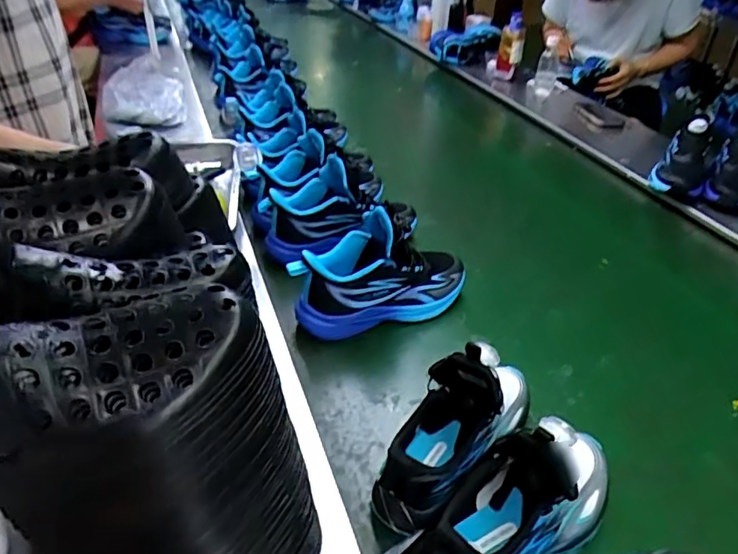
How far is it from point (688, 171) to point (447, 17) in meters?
1.141

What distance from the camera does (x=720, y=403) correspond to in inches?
26.08

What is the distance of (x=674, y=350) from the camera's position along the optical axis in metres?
0.765

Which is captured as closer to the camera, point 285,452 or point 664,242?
point 285,452

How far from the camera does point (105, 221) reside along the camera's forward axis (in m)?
0.421

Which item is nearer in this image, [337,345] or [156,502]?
[156,502]

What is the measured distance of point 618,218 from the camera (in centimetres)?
111.6

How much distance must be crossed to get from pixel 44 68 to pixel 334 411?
28.55 inches

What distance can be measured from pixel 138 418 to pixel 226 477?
0.221ft

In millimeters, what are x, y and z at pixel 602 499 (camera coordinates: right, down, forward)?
(213, 203, 506)

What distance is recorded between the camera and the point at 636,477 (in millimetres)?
551

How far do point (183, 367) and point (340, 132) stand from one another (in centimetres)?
97.8

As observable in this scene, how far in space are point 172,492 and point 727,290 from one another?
963 mm

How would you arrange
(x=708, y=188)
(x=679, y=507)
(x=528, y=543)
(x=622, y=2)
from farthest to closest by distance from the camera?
(x=622, y=2) > (x=708, y=188) > (x=679, y=507) > (x=528, y=543)

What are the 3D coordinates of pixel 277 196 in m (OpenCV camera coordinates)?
(-0.136, -0.120, 0.824)

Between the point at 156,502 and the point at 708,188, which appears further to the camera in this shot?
the point at 708,188

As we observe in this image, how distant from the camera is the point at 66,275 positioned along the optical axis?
1.091 feet

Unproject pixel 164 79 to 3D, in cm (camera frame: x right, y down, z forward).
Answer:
(-52.0, -50.1, 140.7)

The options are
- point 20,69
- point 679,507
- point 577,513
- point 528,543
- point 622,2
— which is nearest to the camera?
point 528,543

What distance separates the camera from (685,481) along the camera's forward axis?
56.0 cm

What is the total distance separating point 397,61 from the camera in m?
2.061

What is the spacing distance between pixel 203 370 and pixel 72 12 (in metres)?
2.030

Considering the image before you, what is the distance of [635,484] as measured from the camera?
542 millimetres
